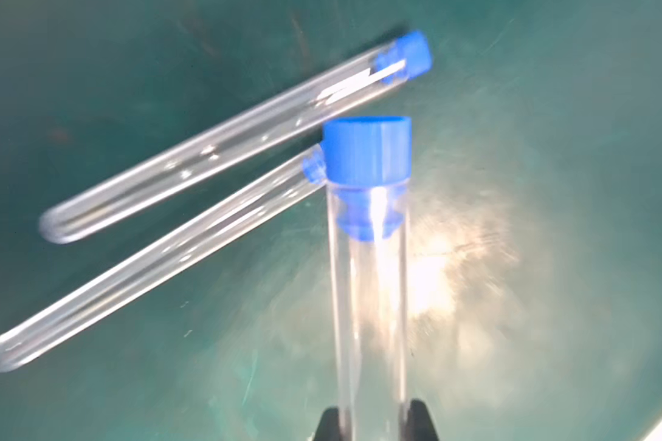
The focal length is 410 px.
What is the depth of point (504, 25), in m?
0.172
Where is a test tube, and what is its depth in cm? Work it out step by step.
Pixel: (360, 80)
Endpoints: (43, 236), (427, 47)
Size in the image = √((427 - 43)² + (236 - 47)²) = 428 px
Actual size ≈ 17.0 cm
Depth = focal length · actual size / size in the image = 410 · 17.0 / 428 = 16.3 cm
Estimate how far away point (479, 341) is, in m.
0.189
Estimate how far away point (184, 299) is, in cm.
17.2
